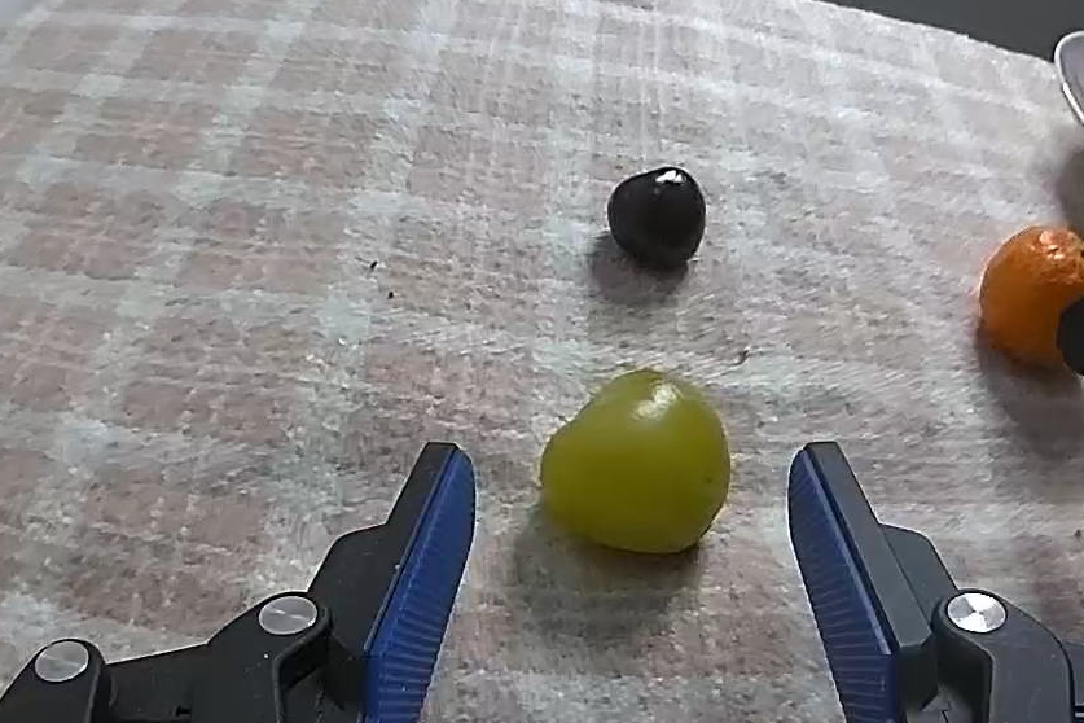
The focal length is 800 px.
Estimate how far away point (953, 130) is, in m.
0.280
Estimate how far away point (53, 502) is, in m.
0.116
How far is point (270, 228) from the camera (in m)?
0.176
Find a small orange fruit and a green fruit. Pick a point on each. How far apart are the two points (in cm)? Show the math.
Small orange fruit: at (1039, 268), depth ≈ 18.7 cm
Green fruit: at (636, 473), depth ≈ 12.7 cm
Offset across the image ≈ 10.9 cm
Depth offset = 18.7 - 12.7 = 6.0 cm
Total distance = sqrt(offset across the image^2 + depth offset^2) = sqrt(10.9^2 + 6.0^2) = 12.4 cm
